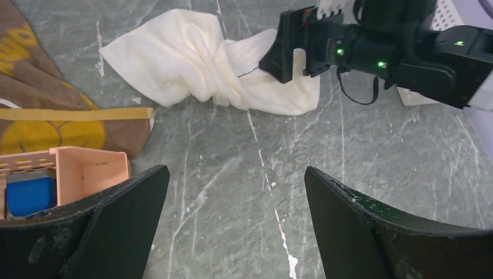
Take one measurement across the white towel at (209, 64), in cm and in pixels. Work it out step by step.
True size ≈ 13.3 cm
Opposite edges: (207, 99), (213, 15)
Size in pixels = √((213 − 207)² + (99 − 15)²) = 84 px
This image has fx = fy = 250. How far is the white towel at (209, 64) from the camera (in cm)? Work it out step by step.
Distance from the camera = focal length × true size ÷ size in pixels = 250 × 13.3 ÷ 84 = 39.6 cm
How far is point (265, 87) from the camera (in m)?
0.46
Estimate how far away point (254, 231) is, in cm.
38.9
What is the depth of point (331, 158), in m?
0.47
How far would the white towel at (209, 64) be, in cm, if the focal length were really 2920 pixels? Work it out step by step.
Distance from the camera = focal length × true size ÷ size in pixels = 2920 × 13.3 ÷ 84 = 462.3 cm
